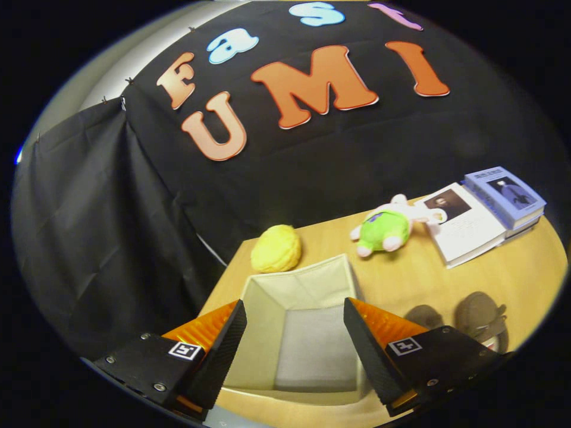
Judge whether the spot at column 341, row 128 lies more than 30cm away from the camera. Yes.
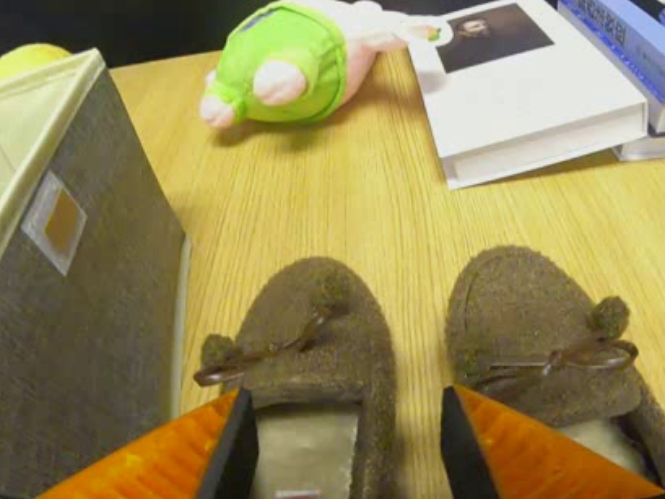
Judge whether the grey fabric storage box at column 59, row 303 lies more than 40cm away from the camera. No.
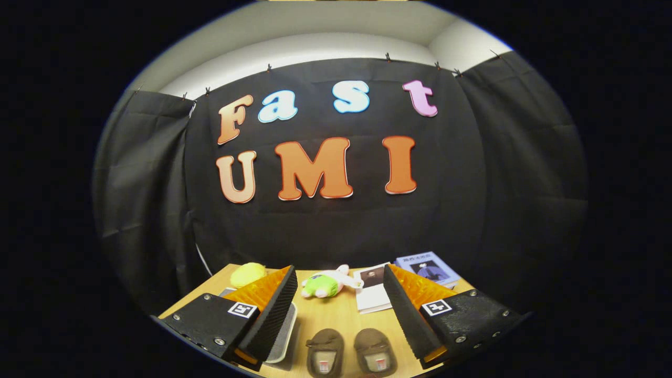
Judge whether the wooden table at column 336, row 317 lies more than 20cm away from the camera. Yes.
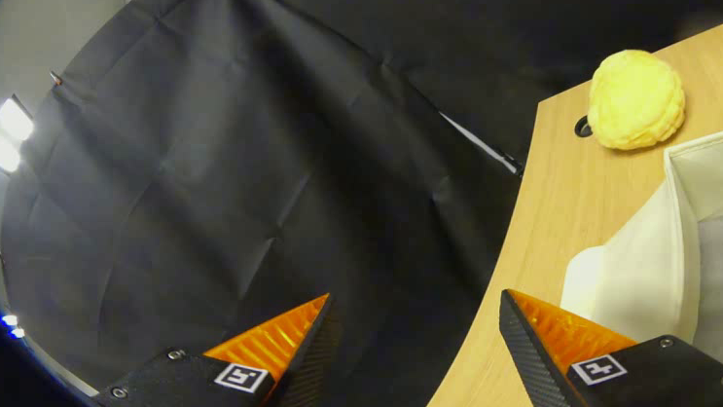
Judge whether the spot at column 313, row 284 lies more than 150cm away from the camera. No.
